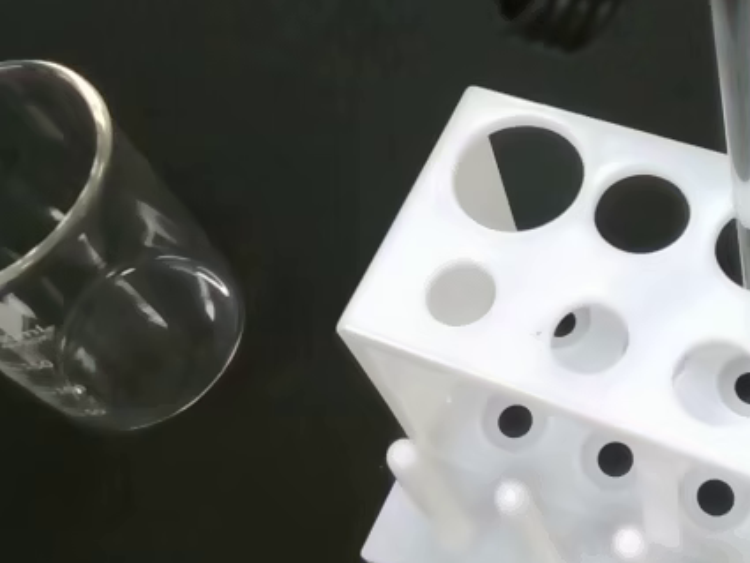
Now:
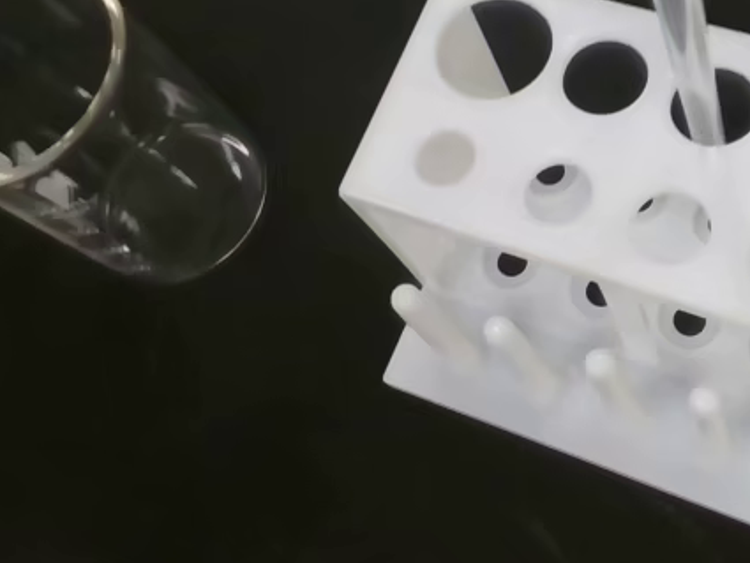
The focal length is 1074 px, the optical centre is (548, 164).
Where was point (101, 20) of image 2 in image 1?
[86, 133]
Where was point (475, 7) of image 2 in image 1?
[494, 136]
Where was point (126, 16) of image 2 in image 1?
[114, 129]
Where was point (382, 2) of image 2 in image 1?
[383, 135]
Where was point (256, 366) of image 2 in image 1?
[215, 533]
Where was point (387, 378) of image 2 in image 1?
[365, 553]
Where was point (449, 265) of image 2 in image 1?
[444, 421]
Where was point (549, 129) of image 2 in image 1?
[579, 266]
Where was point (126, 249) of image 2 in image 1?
[79, 390]
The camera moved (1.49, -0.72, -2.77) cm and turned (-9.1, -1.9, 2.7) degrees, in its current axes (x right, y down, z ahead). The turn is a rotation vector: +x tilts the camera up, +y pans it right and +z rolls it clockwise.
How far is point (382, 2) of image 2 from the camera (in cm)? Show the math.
In image 1: (383, 135)
Lens distortion: small
With the camera's turn undone = (383, 135) rotated by (9.1, 1.9, -2.7) degrees = (412, -30)
Parallax in y = -30 − 2 = -32 px
Pixels from centre = -30 − 164 = -194 px
Depth = (focal length × move down − pixels from centre × move ahead) / parallax = (1074 × (-0.72) − (-194) × (-2.77)) / (-32) = (-773.28 − 537.38) / (-32) = -1310.66 / (-32) = 41.0 cm
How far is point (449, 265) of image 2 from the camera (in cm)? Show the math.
In image 1: (444, 421)
Lens distortion: small
With the camera's turn undone = (444, 421) rotated by (9.1, 1.9, -2.7) degrees = (490, 249)
Parallax in x = 490 − 449 = 41 px
Pixels from centre = 490 − 548 = -58 px
Depth = (focal length × move right − pixels from centre × move ahead) / parallax = (1074 × 1.49 − (-58) × (-2.77)) / 41 = (1600.26 − 160.66) / 41 = 1439.6 / 41 = 35.1 cm
